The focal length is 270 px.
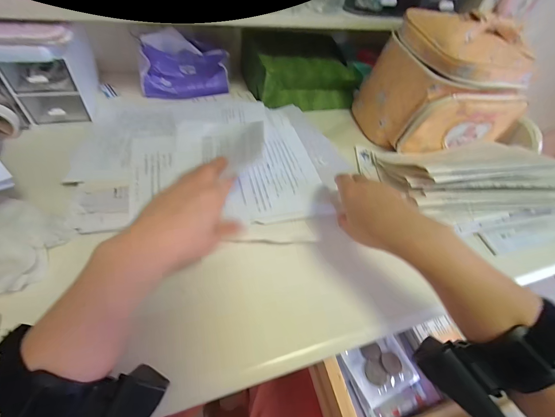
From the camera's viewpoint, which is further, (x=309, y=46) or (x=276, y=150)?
(x=309, y=46)

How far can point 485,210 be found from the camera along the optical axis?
13.54 inches

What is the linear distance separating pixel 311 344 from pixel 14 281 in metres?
0.302

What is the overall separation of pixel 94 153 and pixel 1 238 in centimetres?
14.4

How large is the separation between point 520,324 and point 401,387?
165 mm

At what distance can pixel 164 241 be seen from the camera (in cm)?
21.3

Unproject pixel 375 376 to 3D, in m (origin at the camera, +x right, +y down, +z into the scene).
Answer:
(0.110, 0.189, 0.306)

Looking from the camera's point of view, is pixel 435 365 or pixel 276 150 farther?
pixel 276 150

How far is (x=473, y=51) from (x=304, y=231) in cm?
33.6

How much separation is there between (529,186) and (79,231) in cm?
53.2

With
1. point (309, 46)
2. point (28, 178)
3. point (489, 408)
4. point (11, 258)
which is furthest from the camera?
point (309, 46)

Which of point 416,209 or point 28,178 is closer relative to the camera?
point 416,209

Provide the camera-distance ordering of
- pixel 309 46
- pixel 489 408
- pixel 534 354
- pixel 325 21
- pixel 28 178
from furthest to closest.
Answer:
pixel 309 46 → pixel 325 21 → pixel 28 178 → pixel 489 408 → pixel 534 354

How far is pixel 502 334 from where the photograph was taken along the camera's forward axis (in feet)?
0.654

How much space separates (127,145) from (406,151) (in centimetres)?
43.6

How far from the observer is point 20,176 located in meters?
0.334

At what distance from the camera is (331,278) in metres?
0.332

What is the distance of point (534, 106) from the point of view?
3.438 feet

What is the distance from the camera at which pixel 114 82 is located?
1.620 feet

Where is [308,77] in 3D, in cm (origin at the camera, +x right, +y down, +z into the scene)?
(5.7, -23.8, 49.5)

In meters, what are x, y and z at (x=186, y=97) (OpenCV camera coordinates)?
(-0.160, -0.195, 0.480)

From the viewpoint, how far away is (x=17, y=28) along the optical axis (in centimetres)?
32.6

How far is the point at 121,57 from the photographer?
20.04 inches
